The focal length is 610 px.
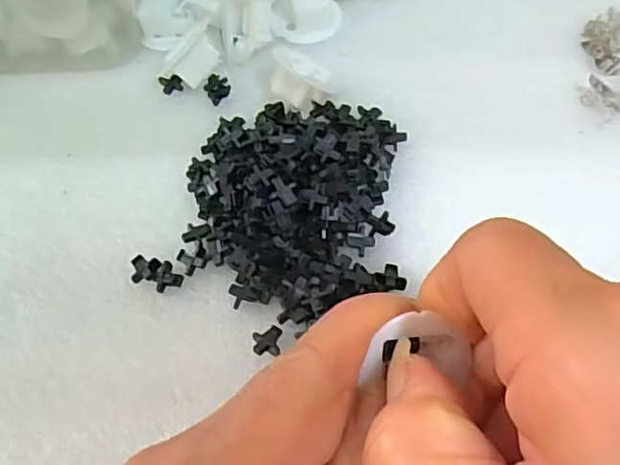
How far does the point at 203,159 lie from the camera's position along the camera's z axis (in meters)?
0.24

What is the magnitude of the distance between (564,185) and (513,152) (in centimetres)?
2.3

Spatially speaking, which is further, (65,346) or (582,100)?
(582,100)

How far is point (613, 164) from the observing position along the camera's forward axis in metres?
0.23

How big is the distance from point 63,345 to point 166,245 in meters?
0.05

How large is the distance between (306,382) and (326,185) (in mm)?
99

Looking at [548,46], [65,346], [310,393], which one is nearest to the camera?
[310,393]

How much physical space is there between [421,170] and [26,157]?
0.524ft

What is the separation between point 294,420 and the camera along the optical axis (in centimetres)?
12.7

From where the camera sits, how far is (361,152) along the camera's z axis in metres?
0.23

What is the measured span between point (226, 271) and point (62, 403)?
0.219ft

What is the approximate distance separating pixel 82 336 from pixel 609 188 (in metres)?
0.20

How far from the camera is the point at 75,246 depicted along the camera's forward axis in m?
0.23

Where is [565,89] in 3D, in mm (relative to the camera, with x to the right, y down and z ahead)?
(105, -58, 248)

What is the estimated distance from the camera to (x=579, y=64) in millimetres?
256

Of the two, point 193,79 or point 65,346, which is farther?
point 193,79

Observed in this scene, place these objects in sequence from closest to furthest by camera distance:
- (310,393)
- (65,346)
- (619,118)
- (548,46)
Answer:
(310,393) < (65,346) < (619,118) < (548,46)

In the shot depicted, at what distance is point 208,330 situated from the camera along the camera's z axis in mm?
203

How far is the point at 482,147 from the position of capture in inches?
9.29

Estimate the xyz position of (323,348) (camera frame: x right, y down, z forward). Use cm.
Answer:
(0.3, 2.7, 13.9)

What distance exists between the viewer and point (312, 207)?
212mm

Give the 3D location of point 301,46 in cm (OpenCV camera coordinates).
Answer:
(-0.4, -8.3, 27.0)

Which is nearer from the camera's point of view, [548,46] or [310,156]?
[310,156]
